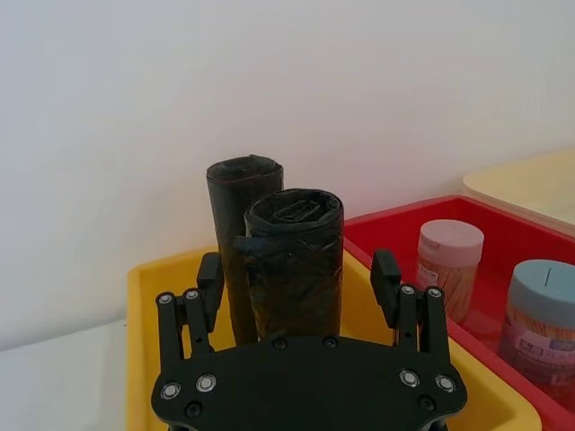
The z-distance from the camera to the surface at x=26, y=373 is 27.8 cm.
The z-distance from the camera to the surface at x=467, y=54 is 38.4 cm.
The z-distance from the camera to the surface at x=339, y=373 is 10.7 cm.
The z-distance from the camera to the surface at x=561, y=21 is 41.4 cm.
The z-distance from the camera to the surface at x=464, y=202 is 39.2 cm.
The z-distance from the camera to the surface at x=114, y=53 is 25.4 cm.
